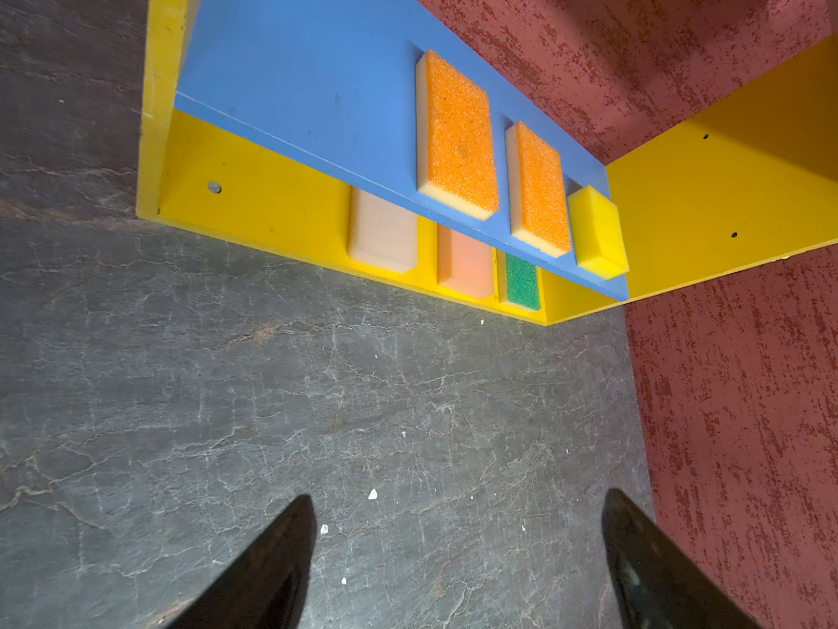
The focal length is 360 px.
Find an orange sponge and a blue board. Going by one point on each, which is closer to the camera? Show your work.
Orange sponge: pixel (540, 223), depth ≈ 34.0 cm
Blue board: pixel (300, 60), depth ≈ 23.1 cm
Comparison: 23.1 < 34.0
Closer to the camera: blue board
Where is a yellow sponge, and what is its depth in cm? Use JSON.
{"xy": [600, 252], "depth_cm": 39.1}
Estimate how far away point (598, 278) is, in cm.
43.6
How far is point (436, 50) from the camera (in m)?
0.332
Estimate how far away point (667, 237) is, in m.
0.461
